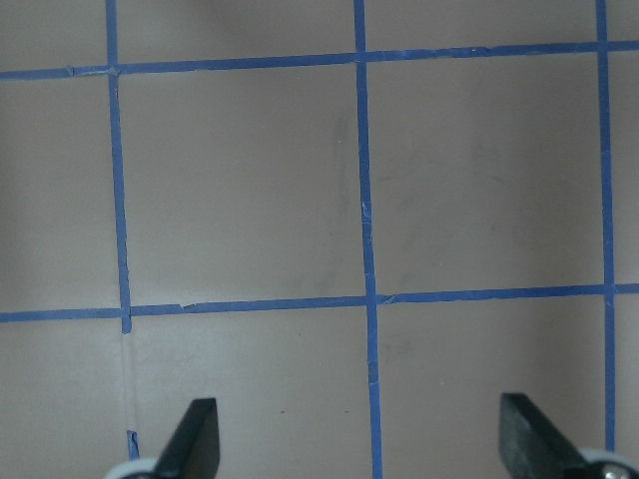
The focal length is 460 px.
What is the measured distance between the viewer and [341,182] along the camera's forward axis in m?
0.459

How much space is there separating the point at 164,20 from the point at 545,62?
375 mm

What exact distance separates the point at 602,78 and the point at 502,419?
0.437 m

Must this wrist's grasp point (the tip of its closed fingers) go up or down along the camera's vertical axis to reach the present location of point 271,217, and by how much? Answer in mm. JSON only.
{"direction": "up", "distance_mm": 80}

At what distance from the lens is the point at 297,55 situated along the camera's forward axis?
0.454m

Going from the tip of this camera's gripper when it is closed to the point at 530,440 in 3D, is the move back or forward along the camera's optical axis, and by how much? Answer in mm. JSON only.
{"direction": "back", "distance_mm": 36}

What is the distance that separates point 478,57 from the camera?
453mm

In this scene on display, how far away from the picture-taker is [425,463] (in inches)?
18.58

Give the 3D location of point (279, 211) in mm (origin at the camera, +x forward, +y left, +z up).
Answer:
(461, 42, 28)

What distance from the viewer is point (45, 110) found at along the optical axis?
457mm

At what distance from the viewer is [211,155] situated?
45.8 cm

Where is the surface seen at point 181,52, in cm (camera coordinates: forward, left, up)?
(45.4, 13.7, 18.3)

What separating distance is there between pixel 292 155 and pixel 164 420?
29.8 cm

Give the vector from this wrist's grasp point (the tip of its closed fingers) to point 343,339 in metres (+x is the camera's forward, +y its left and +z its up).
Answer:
(0.306, -0.011, -0.043)

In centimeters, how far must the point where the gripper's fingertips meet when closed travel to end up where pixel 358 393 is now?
32.5

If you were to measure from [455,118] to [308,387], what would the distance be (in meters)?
0.306

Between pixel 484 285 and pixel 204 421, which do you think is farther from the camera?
pixel 484 285

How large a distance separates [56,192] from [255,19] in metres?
0.260

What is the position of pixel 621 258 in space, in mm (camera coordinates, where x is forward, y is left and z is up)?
(462, -299, -19)

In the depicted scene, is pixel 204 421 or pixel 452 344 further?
pixel 452 344

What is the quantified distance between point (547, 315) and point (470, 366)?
0.302 feet

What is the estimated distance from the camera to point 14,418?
0.472m

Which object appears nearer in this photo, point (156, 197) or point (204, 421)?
point (204, 421)

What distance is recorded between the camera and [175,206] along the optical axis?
1.512ft

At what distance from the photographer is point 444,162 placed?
18.03 inches
